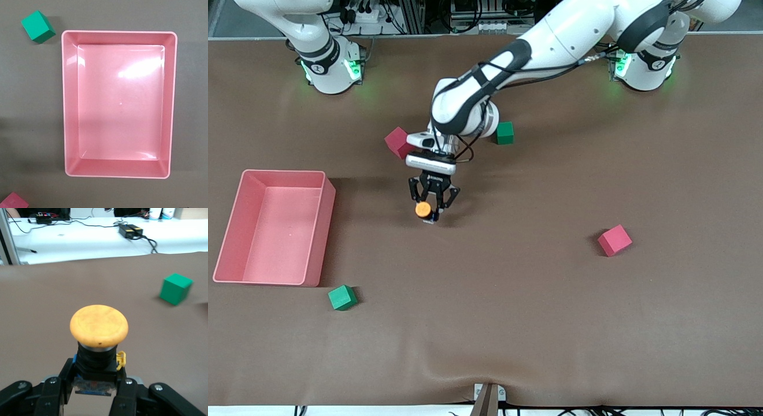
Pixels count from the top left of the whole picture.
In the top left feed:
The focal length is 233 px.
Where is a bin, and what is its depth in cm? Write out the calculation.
Position in the image: (70, 102)
Edge pixels: (117, 177), (119, 31)
Size in pixels = sqrt((119 - 117)^2 + (177 - 31)^2) = 146 px
True size ≈ 32.3 cm
Distance from the camera = focal length * true size / size in pixels = 233 * 32.3 / 146 = 51.5 cm
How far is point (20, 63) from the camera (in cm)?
58.8
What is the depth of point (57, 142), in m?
0.623
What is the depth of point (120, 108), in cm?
60.2
